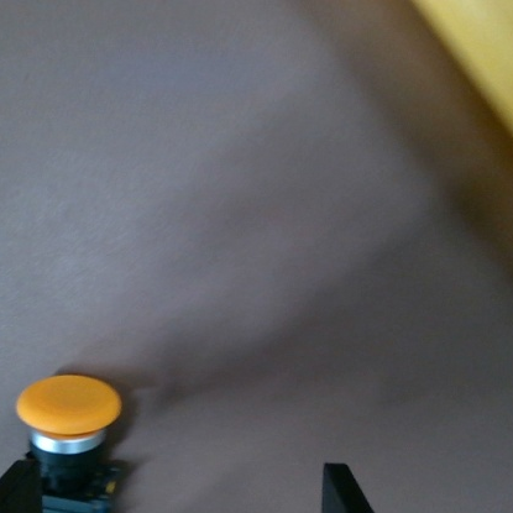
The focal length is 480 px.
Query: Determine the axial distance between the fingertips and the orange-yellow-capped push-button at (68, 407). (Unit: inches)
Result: 1.1 in
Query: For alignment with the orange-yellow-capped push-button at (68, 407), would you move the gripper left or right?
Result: left
